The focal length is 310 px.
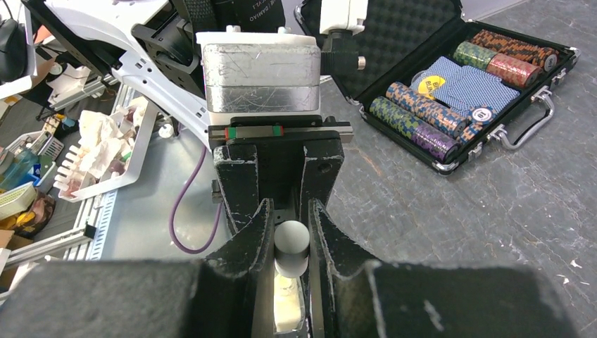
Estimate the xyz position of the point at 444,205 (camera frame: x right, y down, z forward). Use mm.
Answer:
(228, 55, 469)

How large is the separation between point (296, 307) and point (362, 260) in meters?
0.116

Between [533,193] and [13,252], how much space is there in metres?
1.119

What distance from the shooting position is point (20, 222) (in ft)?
6.738

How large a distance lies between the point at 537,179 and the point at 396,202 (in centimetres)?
20.0

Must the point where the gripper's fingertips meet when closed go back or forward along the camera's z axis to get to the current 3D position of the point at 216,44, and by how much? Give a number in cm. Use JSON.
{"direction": "back", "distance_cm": 4.8}

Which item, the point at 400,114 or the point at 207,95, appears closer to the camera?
the point at 207,95

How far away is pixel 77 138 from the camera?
2634 mm

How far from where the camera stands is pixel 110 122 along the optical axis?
82.5cm

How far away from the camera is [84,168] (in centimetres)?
76.3

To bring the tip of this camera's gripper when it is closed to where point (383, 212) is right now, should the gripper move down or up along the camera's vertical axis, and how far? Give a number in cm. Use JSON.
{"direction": "down", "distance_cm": 5.3}

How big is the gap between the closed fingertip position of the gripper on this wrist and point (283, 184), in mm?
37

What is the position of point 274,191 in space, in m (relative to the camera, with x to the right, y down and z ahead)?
(-0.014, 0.014, 0.190)

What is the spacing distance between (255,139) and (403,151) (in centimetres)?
44.3

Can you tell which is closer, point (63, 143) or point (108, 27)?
point (108, 27)

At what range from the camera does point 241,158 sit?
0.148 metres

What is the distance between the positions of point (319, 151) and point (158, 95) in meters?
0.366

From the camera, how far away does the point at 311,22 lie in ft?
1.718

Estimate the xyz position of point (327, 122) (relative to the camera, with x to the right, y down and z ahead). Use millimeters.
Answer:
(17, -27, 175)

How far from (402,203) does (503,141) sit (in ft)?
0.586

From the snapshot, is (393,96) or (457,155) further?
(393,96)

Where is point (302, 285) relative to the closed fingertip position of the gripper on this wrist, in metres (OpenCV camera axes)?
(0.005, 0.055, 0.038)

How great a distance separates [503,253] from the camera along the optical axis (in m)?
0.407

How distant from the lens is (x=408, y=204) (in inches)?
19.29

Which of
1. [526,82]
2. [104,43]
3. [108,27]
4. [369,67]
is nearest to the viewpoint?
[108,27]

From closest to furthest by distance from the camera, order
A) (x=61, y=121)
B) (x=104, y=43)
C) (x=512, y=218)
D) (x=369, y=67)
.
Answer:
(x=104, y=43) → (x=512, y=218) → (x=369, y=67) → (x=61, y=121)

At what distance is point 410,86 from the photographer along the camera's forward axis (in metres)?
0.590
